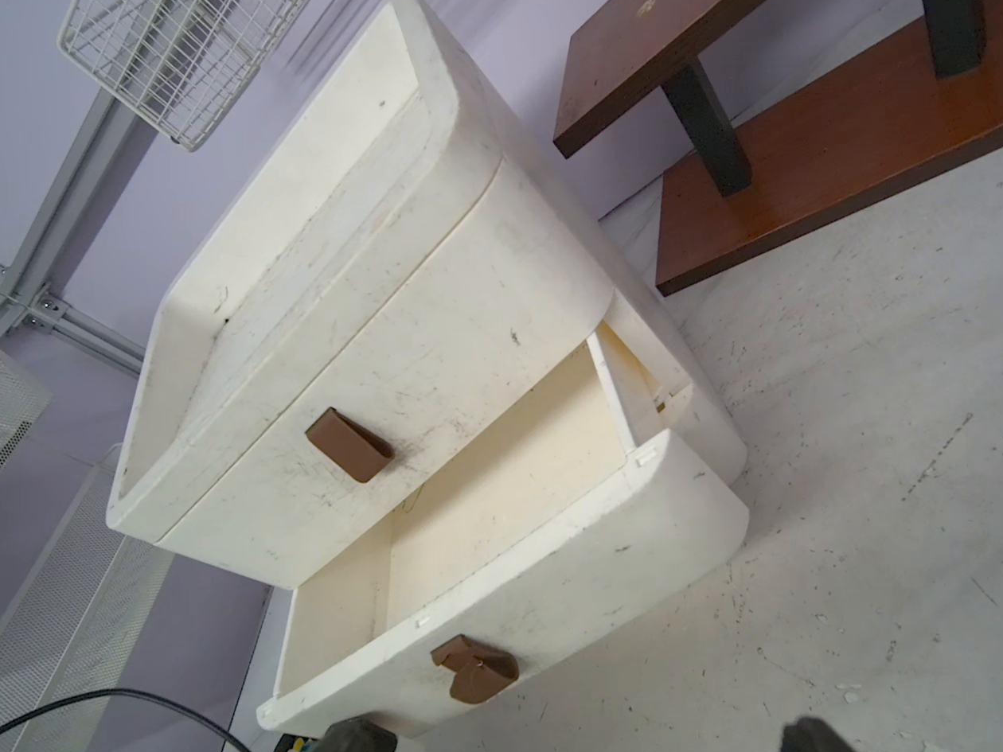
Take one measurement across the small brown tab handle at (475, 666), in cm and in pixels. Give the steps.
True size ≈ 3.5 cm
Opposite edges: (457, 636), (494, 695)
Size in the image = √((494 − 457)² + (695 − 636)²) = 70 px
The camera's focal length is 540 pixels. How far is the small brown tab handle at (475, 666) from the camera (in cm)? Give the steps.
Depth = focal length × true size / size in the image = 540 × 3.5 / 70 = 27.0 cm
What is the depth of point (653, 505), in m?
0.217
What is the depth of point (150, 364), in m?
0.341
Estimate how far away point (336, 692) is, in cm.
27.0
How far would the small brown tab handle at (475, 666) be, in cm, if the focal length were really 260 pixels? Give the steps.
Depth = focal length × true size / size in the image = 260 × 3.5 / 70 = 13.0 cm
